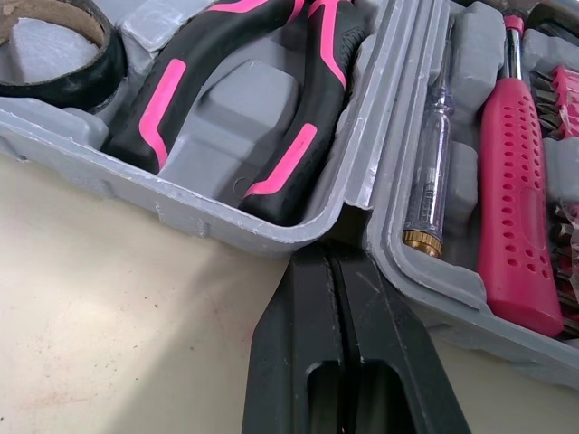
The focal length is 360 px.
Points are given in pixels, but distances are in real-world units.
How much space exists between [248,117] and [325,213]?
0.042 meters

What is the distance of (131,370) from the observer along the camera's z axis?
83 millimetres

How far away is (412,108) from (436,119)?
0.014 m

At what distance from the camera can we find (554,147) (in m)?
0.124

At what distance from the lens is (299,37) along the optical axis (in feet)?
0.411

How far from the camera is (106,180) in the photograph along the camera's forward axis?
7.8cm

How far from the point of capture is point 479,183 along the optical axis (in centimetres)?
11.2

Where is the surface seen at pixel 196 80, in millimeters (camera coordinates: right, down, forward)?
(-25, -36, 93)

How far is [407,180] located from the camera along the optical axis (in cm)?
9.1

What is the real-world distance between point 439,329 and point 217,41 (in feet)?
0.313

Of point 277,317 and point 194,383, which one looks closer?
point 277,317

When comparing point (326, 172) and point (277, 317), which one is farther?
point (326, 172)

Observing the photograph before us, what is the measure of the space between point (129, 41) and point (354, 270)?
0.083 metres

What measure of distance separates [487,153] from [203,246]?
9.3cm

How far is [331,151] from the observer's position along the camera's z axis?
3.67 inches

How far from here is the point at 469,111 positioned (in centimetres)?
12.7

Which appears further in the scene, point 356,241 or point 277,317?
point 356,241

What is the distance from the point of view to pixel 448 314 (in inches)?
3.02

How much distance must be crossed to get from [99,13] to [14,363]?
0.089 metres

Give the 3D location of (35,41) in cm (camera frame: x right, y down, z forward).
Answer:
(-6.8, -4.7, 9.2)

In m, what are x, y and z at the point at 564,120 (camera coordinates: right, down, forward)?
(0.102, -0.037, 0.132)
